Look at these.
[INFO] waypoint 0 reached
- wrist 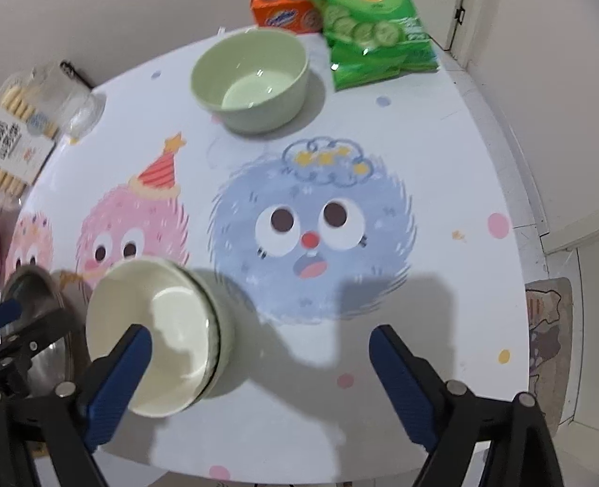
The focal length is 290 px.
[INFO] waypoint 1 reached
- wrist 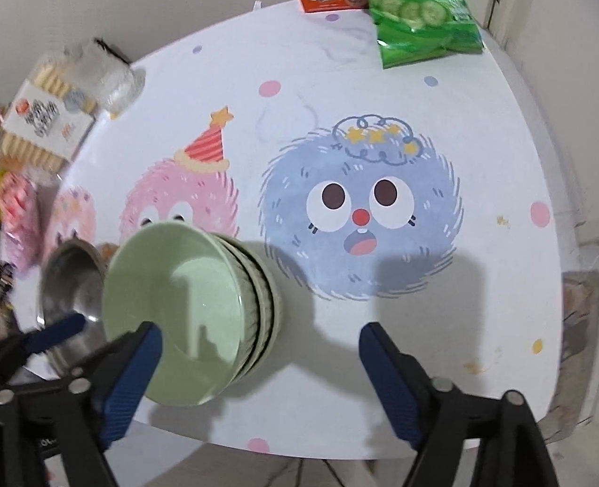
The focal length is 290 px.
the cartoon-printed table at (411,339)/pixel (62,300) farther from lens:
pixel (62,300)
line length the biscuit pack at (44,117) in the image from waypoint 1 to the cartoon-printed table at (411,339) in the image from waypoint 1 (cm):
54.5
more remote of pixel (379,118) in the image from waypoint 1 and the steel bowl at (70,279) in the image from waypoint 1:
steel bowl at (70,279) in the image from waypoint 1
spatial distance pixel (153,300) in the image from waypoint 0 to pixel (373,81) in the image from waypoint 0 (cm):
30.5
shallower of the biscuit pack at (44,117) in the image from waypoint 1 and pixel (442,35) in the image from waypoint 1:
pixel (442,35) in the image from waypoint 1
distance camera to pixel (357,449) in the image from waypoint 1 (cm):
20.4
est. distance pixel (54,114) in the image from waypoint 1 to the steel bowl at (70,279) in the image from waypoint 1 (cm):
26.2
